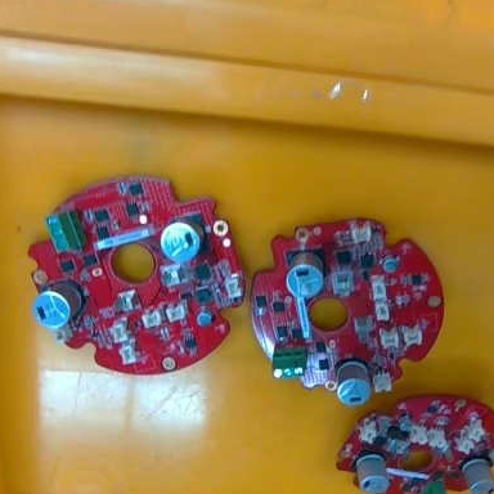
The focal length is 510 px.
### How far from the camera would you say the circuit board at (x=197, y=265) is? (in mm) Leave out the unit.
227

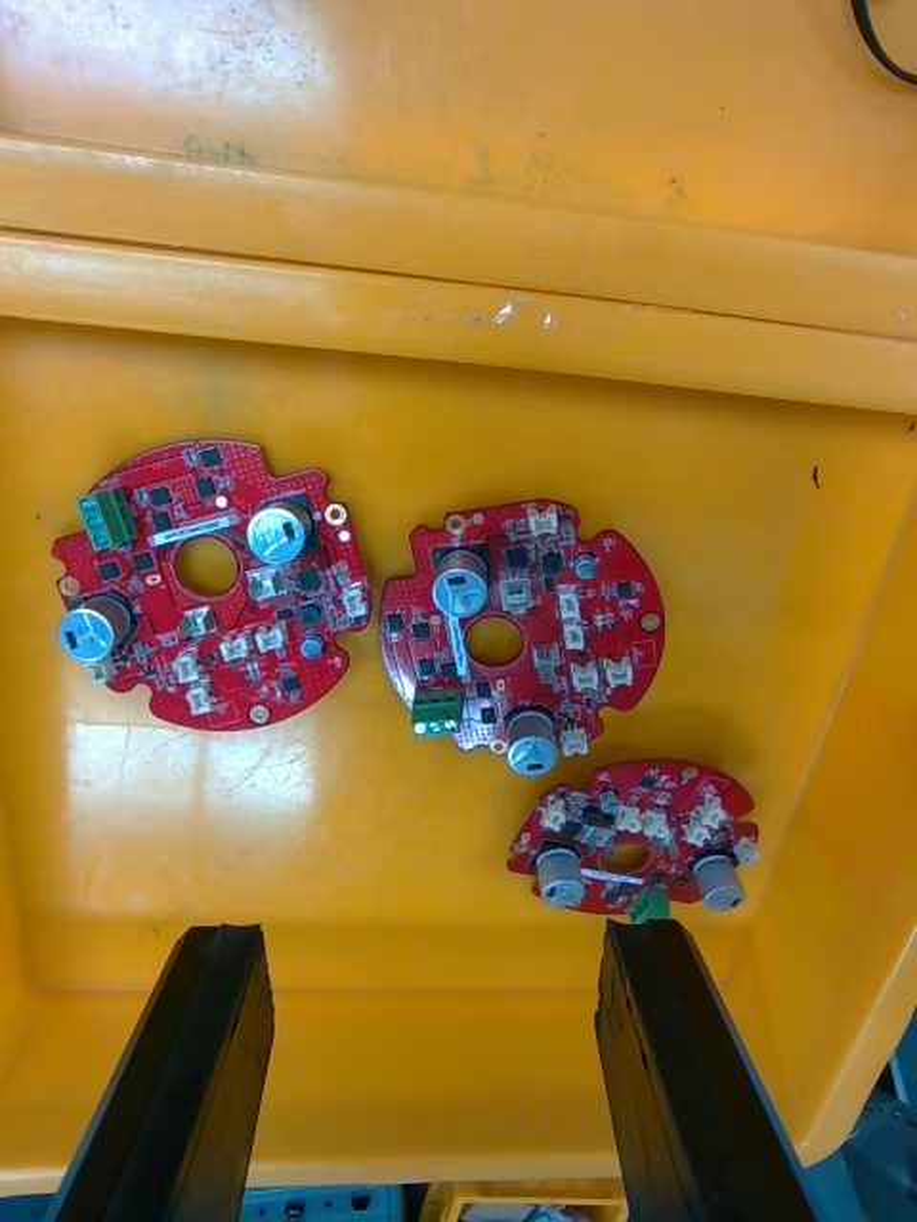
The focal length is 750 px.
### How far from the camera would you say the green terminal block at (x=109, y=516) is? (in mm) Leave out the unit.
216

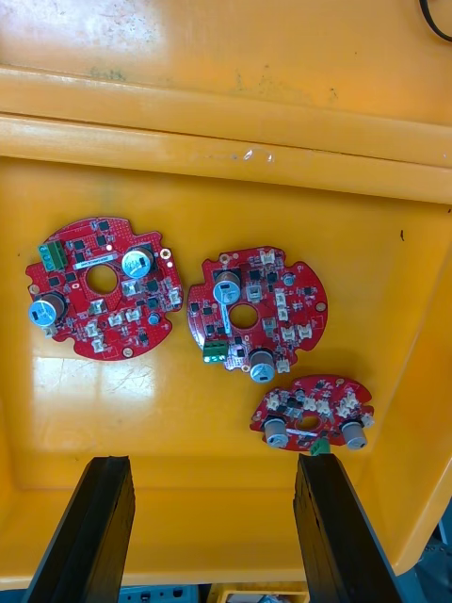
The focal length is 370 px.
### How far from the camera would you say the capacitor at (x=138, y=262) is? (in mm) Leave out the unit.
210

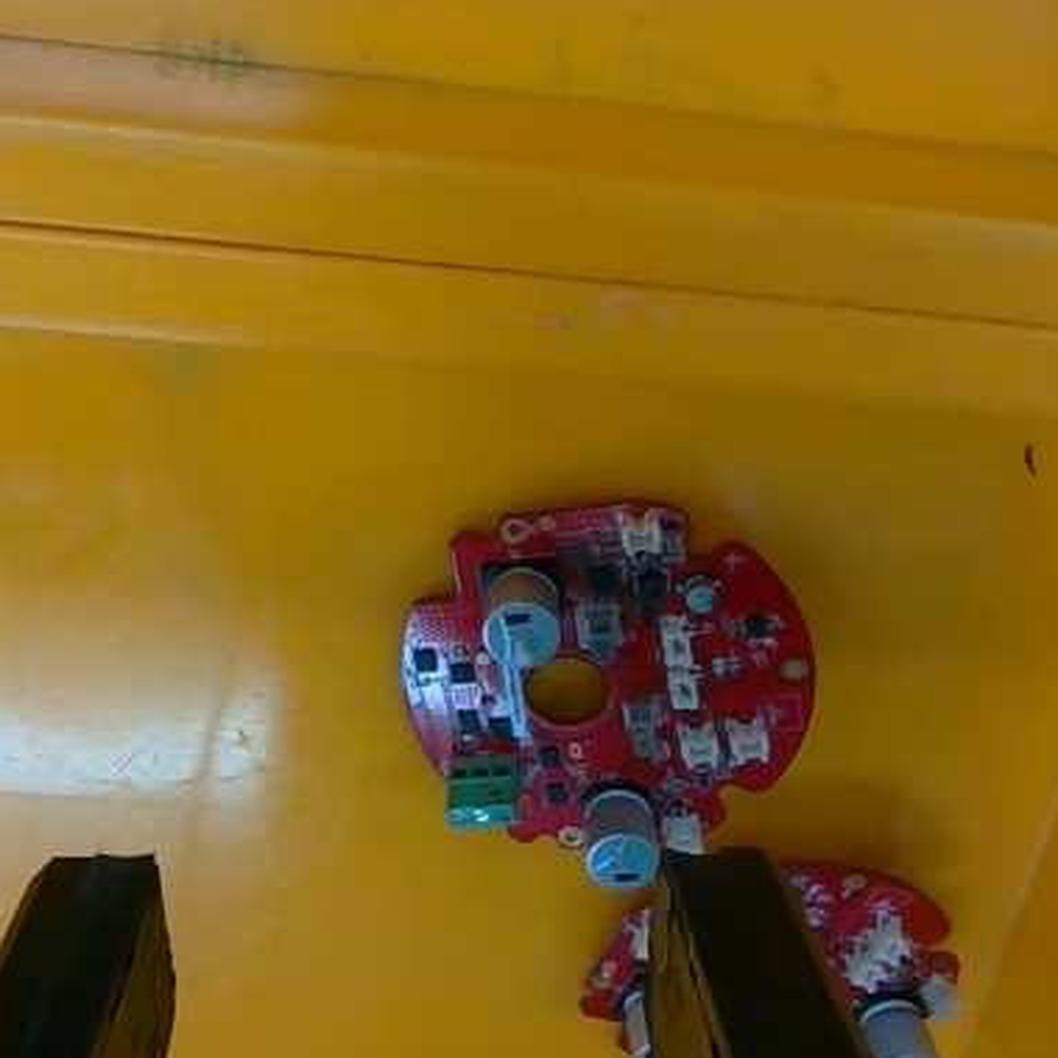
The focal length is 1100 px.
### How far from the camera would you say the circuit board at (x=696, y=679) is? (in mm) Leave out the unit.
241

